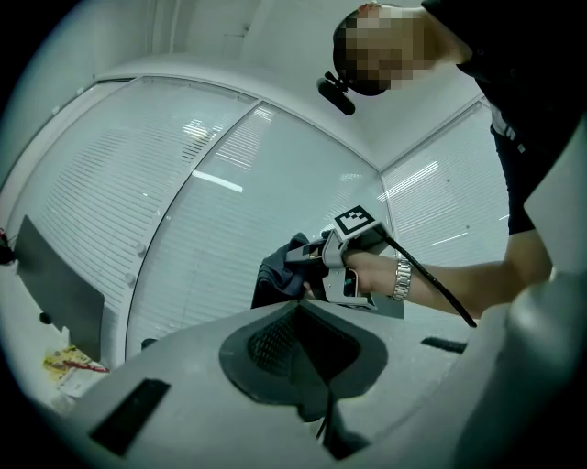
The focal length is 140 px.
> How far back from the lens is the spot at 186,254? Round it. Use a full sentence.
The depth of the spot at 186,254 is 37 cm.
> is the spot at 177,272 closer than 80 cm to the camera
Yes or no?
Yes
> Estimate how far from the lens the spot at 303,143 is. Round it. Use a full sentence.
In this image, the depth of the spot at 303,143 is roughly 81 cm.
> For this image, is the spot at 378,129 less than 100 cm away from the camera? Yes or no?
No
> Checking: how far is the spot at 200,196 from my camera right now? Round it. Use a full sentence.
From the viewpoint of this photo, the spot at 200,196 is 44 cm away.
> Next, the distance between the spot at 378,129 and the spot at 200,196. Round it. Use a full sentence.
The real-world distance between the spot at 378,129 and the spot at 200,196 is approximately 202 cm.
